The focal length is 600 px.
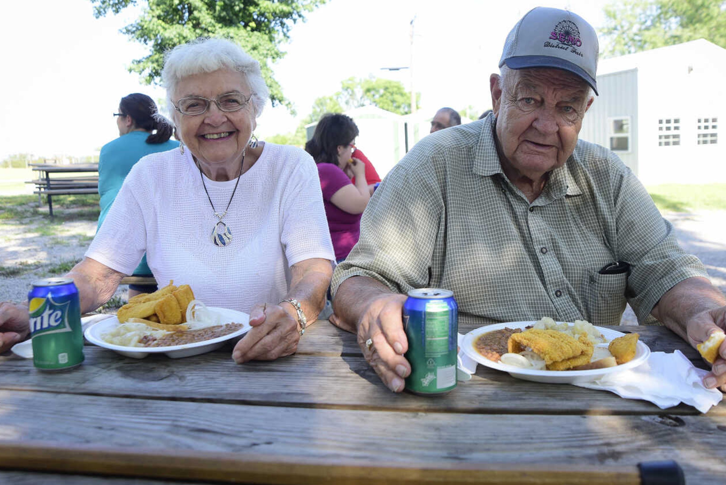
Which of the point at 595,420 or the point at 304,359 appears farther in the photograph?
the point at 304,359

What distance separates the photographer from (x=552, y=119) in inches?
76.5

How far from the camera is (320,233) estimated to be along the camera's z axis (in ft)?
7.26

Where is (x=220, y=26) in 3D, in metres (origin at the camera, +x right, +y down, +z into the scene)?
(-4.10, -6.22, 17.39)

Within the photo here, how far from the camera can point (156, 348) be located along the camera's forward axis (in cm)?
157

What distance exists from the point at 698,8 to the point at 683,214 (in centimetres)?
3517

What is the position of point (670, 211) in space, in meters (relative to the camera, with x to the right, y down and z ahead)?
(6.58, -0.66, 12.56)

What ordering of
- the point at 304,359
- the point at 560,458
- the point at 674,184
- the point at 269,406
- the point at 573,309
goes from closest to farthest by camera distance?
the point at 560,458, the point at 269,406, the point at 304,359, the point at 573,309, the point at 674,184

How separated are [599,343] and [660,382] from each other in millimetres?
220

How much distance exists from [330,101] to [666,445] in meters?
77.7

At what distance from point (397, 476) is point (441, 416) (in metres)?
0.28

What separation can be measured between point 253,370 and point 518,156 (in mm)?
1131

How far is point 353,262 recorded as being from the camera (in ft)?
6.22

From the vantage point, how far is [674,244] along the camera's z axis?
6.49 feet

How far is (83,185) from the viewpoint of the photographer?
496 inches

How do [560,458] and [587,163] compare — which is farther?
[587,163]

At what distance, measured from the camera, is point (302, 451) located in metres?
1.07

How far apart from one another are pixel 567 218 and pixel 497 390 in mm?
969

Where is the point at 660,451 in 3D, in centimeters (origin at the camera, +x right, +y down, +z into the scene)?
(54, 38, 106)

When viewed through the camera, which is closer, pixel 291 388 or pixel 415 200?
pixel 291 388

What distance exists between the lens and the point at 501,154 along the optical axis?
7.00 ft

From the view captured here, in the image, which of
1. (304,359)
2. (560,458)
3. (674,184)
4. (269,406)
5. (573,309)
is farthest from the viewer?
(674,184)

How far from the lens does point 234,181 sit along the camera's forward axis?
2.34 meters
